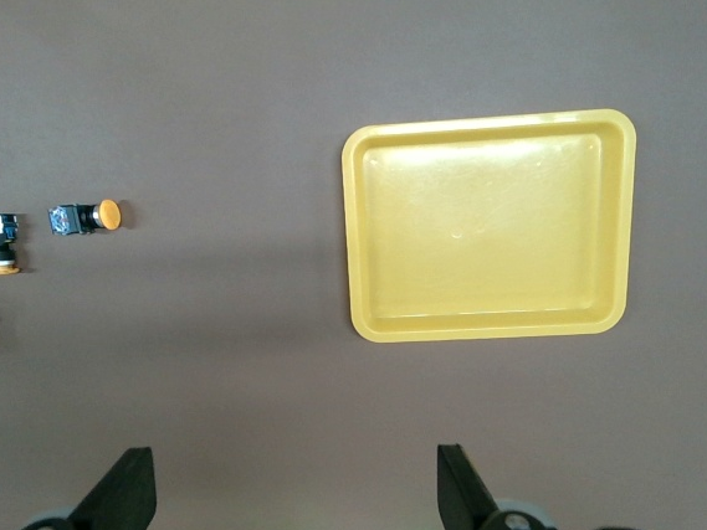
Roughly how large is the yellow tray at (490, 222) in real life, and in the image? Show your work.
True span ≈ 33.4 cm
Edges: (346, 235), (630, 219)
Span in pixels = √((630 − 346)² + (235 − 219)²) = 284 px
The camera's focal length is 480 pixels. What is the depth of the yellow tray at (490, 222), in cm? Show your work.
Distance = focal length × true span / span in pixels = 480 × 33.4 / 284 = 56.5 cm
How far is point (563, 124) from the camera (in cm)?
55.1
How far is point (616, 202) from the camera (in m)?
0.561
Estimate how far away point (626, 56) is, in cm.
54.4
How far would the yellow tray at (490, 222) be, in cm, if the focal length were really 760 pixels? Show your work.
Distance = focal length × true span / span in pixels = 760 × 33.4 / 284 = 89.4 cm
